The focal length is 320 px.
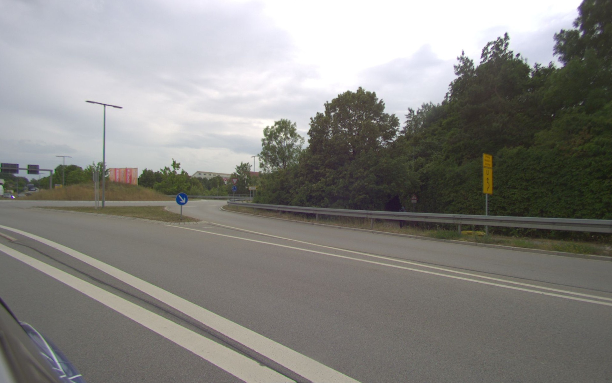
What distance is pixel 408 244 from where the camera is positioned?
30.2 feet

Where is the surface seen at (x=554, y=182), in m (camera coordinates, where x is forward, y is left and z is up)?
(12.63, -10.07, 0.31)

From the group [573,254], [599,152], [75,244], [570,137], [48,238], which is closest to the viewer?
[573,254]

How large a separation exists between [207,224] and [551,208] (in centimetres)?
1426

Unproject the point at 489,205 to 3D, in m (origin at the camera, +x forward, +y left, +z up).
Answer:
(15.67, -9.26, -0.69)

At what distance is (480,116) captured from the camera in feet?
64.6

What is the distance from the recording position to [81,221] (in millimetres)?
15863

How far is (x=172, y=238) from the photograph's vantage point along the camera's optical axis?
400 inches

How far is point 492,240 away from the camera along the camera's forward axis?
9.53m

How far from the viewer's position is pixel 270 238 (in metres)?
9.94

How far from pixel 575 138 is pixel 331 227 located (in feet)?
33.7

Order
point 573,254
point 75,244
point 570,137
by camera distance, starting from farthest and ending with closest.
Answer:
point 570,137, point 75,244, point 573,254

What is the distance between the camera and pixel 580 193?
1188 centimetres

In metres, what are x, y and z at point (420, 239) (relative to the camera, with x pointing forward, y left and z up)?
(10.73, -4.03, -1.61)

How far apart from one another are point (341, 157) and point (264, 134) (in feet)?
46.4

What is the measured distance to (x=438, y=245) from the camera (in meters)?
9.08

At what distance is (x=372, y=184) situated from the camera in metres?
19.0

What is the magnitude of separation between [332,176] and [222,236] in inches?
388

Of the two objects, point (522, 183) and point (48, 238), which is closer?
point (48, 238)

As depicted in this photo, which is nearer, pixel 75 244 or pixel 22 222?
pixel 75 244

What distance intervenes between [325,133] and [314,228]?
9.94m

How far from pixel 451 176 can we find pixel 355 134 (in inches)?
252
